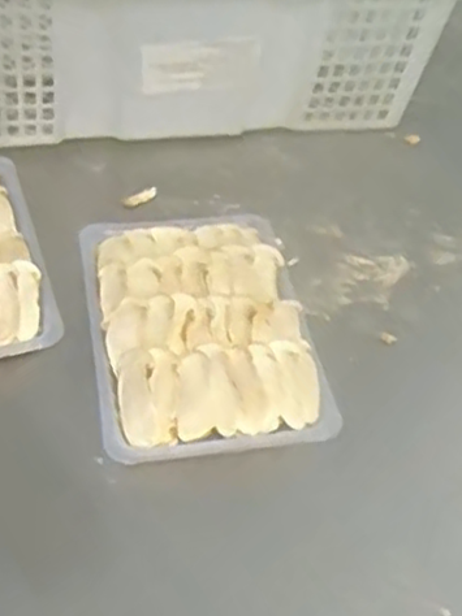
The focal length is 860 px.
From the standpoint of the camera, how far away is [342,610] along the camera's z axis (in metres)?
0.48

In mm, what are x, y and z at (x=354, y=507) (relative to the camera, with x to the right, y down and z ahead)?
(72, 116, 513)

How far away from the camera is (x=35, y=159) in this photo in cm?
70.1

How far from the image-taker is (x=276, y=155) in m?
0.75

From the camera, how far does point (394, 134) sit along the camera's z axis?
0.78m

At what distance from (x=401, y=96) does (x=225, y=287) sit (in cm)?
27.9

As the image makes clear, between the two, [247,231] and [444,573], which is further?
[247,231]

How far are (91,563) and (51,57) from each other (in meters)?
0.38

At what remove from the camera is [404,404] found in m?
0.56

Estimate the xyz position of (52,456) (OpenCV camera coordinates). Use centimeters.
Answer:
(-10.5, 8.8, 51.0)

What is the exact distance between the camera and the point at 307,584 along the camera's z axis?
484mm

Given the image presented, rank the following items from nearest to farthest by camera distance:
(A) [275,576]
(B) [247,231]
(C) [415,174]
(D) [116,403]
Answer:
1. (A) [275,576]
2. (D) [116,403]
3. (B) [247,231]
4. (C) [415,174]

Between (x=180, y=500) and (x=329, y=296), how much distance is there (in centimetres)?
20.7

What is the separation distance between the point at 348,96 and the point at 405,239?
5.62 inches

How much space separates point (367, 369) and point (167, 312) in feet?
0.45

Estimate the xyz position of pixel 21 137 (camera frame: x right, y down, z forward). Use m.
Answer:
(-0.173, -0.142, 0.699)

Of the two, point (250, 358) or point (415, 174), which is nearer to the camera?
point (250, 358)

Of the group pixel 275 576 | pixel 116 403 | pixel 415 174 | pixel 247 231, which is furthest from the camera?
pixel 415 174

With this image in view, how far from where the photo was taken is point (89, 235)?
2.049 feet

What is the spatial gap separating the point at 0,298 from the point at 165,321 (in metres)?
0.11

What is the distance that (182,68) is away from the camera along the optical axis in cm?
67.5

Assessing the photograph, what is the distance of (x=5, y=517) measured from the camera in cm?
48.4

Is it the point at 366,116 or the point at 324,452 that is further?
the point at 366,116
